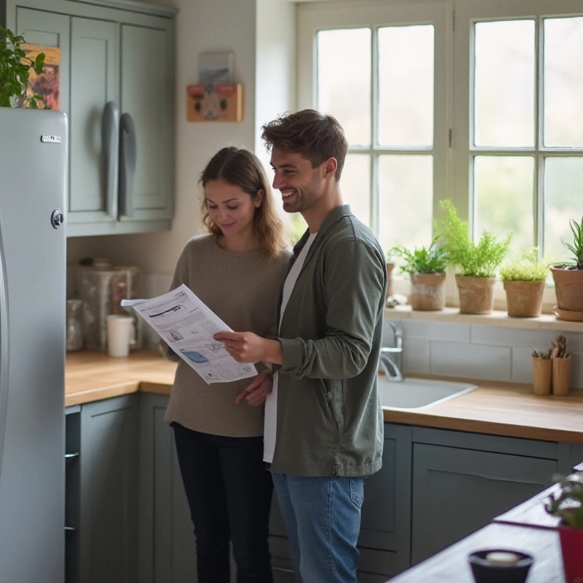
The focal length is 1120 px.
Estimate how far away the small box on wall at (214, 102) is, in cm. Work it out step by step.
Edges: (186, 102), (243, 102)
Actual size ≈ 21.5 cm
Size in pixels = 243 − 186 = 57 px
Distance = focal length × actual size / size in pixels = 1120 × 21.5 / 57 = 422.5 cm
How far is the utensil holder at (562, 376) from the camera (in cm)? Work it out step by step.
Edges: (562, 357), (561, 396)
Actual size ≈ 12.3 cm
Size in pixels = √((562 − 561)² + (396 − 357)²) = 39 px
Distance = focal length × actual size / size in pixels = 1120 × 12.3 / 39 = 353.2 cm
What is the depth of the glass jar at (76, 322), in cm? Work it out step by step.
Edges: (75, 298), (75, 351)
Actual size ≈ 20.4 cm
Size in pixels = 351 − 298 = 53 px
Distance = focal length × actual size / size in pixels = 1120 × 20.4 / 53 = 431.1 cm
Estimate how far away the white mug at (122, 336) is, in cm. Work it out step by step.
Edges: (120, 314), (120, 358)
Actual size ≈ 16.4 cm
Size in pixels = 358 − 314 = 44 px
Distance = focal length × actual size / size in pixels = 1120 × 16.4 / 44 = 417.5 cm
